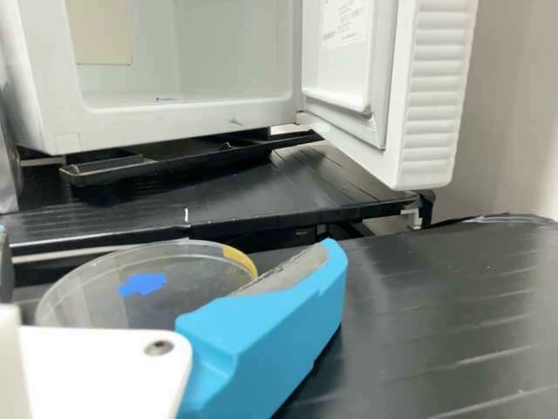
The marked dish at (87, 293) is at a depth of 17.5 centimeters.
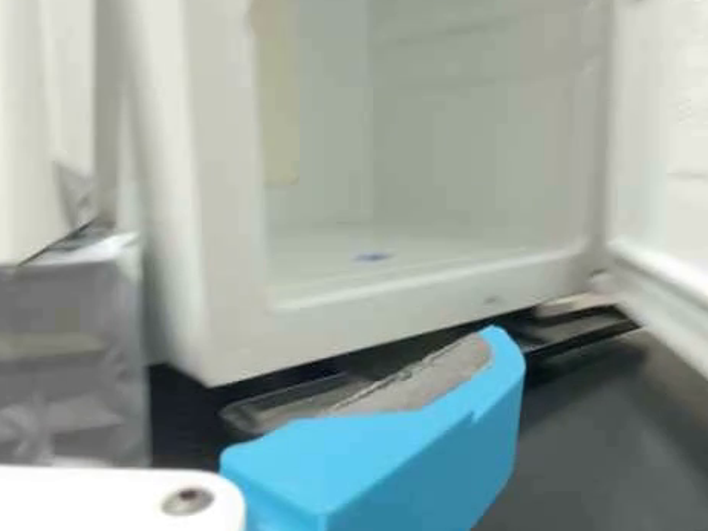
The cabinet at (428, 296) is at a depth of 41.4 centimeters.
